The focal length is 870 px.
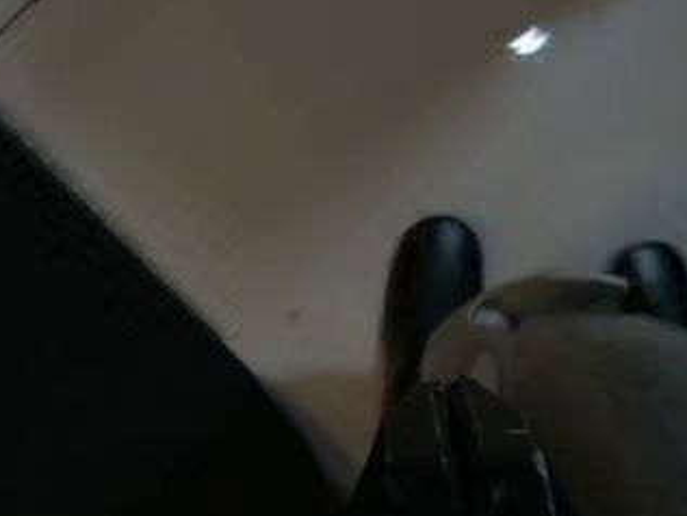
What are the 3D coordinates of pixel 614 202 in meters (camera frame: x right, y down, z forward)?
(0.205, -0.041, 0.647)

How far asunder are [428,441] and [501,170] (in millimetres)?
577

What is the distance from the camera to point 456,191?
0.651 metres

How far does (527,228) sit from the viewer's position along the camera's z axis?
651mm

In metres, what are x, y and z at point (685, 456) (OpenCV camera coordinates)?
(0.052, 0.030, 0.128)

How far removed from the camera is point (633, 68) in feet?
2.094

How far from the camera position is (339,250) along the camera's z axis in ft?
2.144

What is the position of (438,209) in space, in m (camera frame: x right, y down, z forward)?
(0.072, -0.036, 0.649)

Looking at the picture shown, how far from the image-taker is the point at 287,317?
2.124ft

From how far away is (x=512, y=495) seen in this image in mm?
80

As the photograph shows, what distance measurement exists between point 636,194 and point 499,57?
145 mm

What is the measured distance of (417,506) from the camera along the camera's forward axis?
0.080m

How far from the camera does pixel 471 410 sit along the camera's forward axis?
0.314 feet

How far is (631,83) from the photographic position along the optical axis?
640 millimetres
